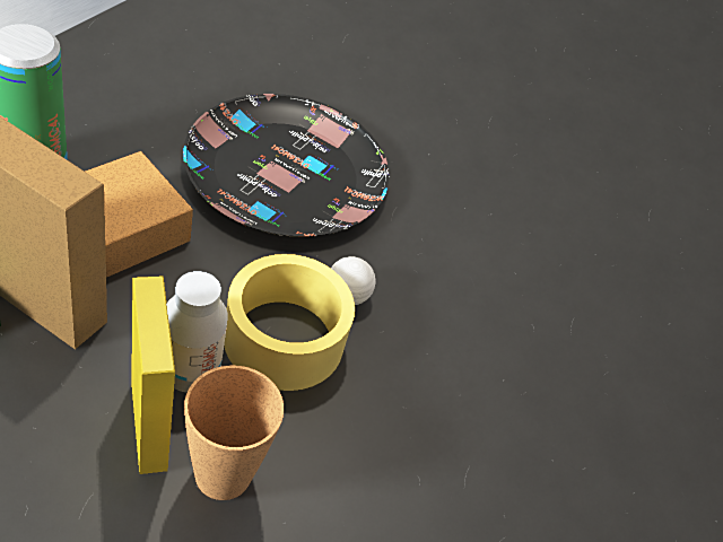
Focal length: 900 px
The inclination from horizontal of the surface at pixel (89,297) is 90°.
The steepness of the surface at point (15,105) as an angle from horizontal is 90°.
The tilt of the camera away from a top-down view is 42°.
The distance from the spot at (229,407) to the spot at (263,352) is 0.058 m.
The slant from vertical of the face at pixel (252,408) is 7°.
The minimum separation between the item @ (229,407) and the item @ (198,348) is 0.041 m.
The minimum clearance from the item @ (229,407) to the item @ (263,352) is 0.053 m.
